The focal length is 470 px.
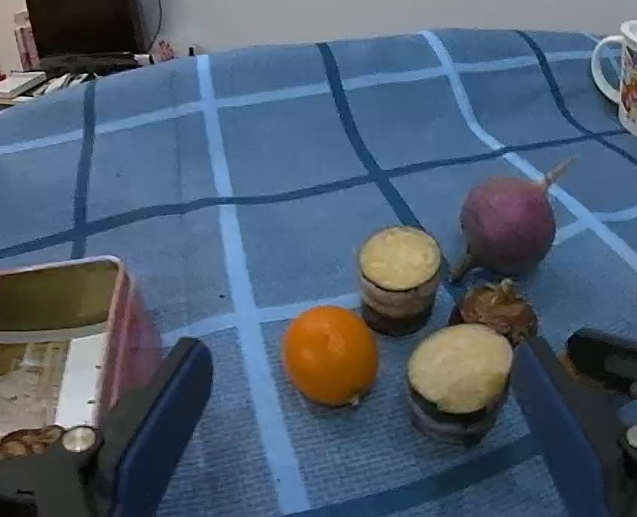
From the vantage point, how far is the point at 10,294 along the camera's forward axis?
19.8 centimetres

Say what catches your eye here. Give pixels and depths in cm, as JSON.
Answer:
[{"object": "pink tin tray", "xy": [117, 310], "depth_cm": 16.9}, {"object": "purple turnip", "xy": [507, 226], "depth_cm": 20.3}]

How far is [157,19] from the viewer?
5.057ft

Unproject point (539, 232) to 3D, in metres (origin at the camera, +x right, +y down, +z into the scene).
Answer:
(0.105, -0.012, 0.203)

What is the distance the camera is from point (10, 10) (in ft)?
6.190

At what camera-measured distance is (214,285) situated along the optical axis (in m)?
0.235

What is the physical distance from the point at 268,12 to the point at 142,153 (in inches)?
49.81

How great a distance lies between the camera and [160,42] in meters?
1.536

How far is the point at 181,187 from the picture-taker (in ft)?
1.019

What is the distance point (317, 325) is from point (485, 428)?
0.075m

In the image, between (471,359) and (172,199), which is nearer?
(471,359)

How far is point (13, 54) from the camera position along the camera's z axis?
208.8 cm

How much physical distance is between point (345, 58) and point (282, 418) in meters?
0.302

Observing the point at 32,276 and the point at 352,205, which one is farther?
the point at 352,205

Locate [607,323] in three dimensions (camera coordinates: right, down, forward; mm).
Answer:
(141, 35, 195)

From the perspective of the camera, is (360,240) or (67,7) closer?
(360,240)

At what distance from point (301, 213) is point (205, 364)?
0.586ft

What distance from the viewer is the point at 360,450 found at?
0.539 ft
